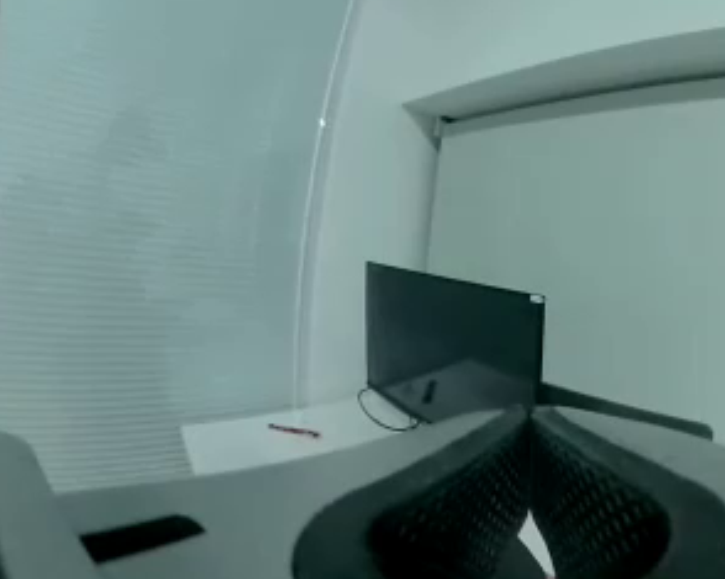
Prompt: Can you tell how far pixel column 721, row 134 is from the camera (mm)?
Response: Around 521 mm.

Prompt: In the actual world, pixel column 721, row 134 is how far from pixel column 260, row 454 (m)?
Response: Around 1.40 m.

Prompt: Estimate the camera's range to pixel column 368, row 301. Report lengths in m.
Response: Around 1.14 m.

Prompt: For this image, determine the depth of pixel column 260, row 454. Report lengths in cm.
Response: Around 102 cm.

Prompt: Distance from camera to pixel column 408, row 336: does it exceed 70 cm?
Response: Yes.

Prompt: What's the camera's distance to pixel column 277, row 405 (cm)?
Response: Around 135 cm.

